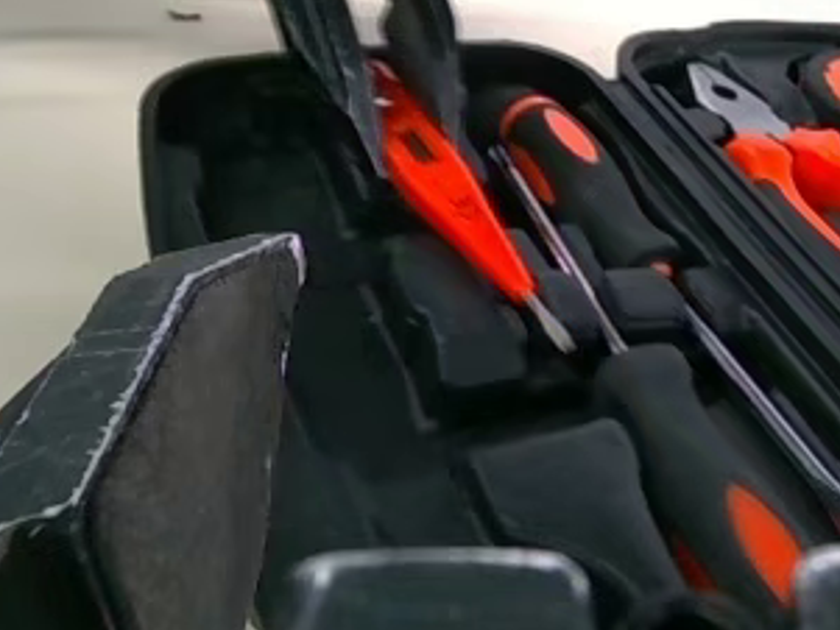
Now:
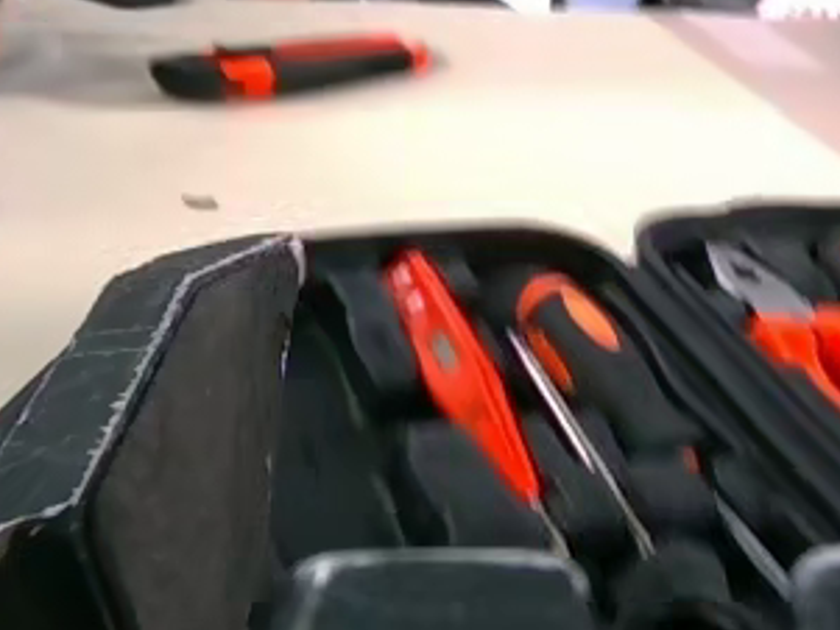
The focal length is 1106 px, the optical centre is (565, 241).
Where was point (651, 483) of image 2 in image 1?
[627, 293]
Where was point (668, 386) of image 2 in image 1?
[646, 200]
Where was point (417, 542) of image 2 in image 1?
[403, 343]
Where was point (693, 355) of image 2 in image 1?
[671, 171]
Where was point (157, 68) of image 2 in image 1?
out of view
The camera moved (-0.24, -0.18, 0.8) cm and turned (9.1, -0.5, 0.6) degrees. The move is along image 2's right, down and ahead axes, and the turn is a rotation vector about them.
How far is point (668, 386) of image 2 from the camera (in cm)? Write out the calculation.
Match in image 1: (646, 200)
Lens distortion: small
With the camera's turn undone = (646, 200) rotated by (-9.1, 0.5, -0.6) degrees = (657, 375)
Parallax in x = 657 − 668 = -11 px
Pixels from centre = 657 − 565 = 92 px
Depth = (focal length × move right − pixels from centre × move ahead) / parallax = (1106 × (-0.24) − 92 × 0.8) / (-11) = (-265.44 − 73.6) / (-11) = -339.04 / (-11) = 30.8 cm
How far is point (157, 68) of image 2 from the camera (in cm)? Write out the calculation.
Match in image 1: out of view, so can't triangulate
Depth ≈ 50.5 cm
